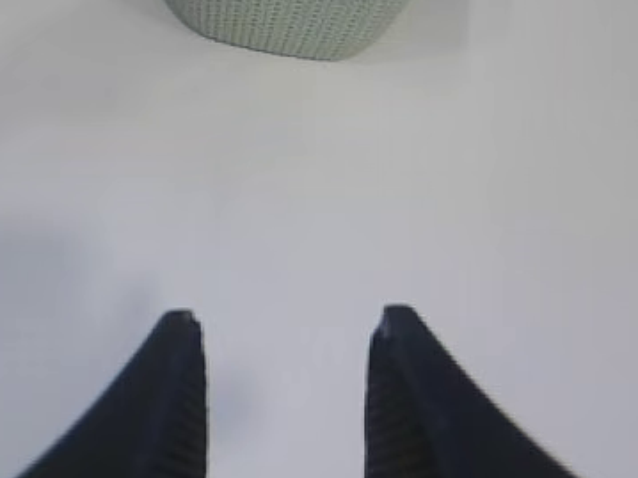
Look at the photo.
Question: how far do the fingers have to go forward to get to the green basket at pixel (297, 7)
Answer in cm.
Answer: Around 35.4 centimeters

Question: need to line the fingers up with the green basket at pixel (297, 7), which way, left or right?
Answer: Right

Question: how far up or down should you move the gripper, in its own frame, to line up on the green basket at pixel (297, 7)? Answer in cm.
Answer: 4.9 centimeters down

